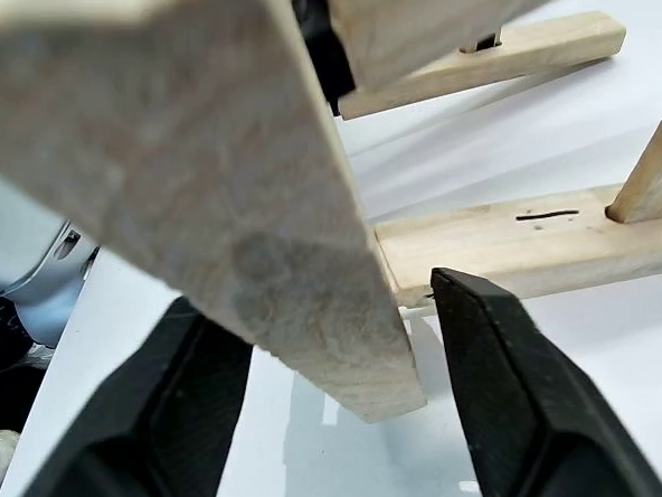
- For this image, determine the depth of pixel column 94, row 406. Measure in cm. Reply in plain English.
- Around 5.5 centimetres.
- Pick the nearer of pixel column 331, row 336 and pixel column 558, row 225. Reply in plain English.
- It's pixel column 331, row 336.
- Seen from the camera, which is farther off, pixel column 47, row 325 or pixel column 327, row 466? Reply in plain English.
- I'd go with pixel column 47, row 325.
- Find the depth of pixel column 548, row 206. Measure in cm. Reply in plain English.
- Close to 14.8 centimetres.
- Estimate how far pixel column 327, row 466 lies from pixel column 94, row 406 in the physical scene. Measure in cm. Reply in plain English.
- Estimated: 10.7 centimetres.
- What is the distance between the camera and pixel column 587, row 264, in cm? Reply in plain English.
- Roughly 13.2 centimetres.
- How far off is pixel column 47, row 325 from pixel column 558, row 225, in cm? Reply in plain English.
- 33.1 centimetres
